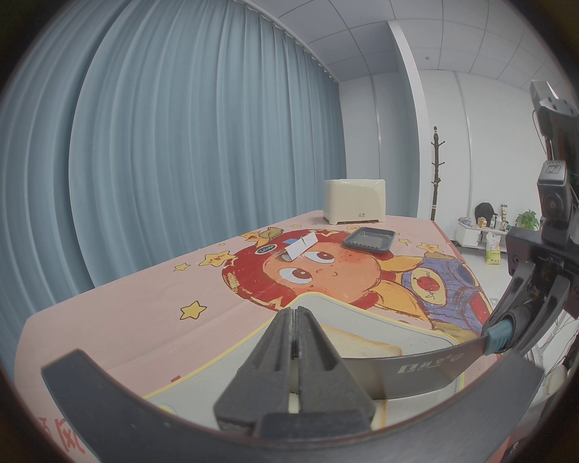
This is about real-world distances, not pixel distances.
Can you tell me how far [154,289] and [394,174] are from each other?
2925 mm

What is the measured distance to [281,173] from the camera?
1.360m

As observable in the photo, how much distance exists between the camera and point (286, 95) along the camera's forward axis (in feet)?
4.069

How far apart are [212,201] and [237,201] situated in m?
0.202

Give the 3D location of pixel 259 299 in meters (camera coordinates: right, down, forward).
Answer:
(-0.041, 0.093, 0.202)

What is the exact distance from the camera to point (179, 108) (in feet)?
2.059

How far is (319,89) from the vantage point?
167.4cm

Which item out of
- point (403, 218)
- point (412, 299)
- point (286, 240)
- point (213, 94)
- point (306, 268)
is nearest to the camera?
point (412, 299)

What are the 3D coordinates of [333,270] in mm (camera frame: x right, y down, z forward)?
(77, 69, 263)

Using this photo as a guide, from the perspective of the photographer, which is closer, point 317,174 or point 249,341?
point 249,341

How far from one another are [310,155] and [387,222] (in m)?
1.417

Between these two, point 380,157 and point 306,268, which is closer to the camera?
point 306,268

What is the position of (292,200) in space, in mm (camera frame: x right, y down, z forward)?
(36, -304, 1535)

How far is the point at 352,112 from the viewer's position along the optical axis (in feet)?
7.208

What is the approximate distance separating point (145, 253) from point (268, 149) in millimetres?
1127

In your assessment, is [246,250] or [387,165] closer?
[246,250]

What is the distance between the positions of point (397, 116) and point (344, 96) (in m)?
0.992

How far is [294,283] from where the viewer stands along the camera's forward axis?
234mm

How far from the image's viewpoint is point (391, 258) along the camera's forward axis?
0.917ft

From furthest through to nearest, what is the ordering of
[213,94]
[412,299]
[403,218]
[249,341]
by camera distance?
[213,94] > [403,218] > [412,299] > [249,341]

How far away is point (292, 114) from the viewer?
1.354 m

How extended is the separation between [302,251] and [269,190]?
3.415ft

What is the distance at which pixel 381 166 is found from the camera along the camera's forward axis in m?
2.243
